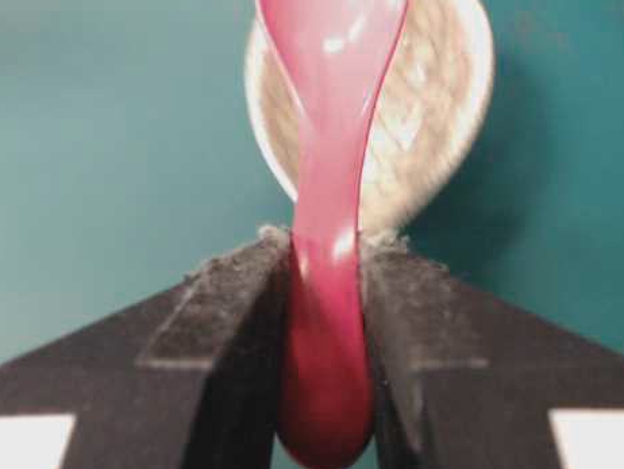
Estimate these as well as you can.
1. Which sits closer to the camera, the spoon at (331, 58) or the speckled dish at (438, 84), in this frame?
spoon
2. What distance is the surface at (492, 275) from the camera at in millimeters? Digits only.
219
3. How far off is the surface at (124, 176) from whoever took this picture in millimeters? Digits only.
252
4. Which is the more distant of the surface at (599, 154) and the surface at (346, 302)?
surface at (599, 154)
5. Estimate how far from the lens the surface at (522, 80) is. Use millimeters. Digits only.
252
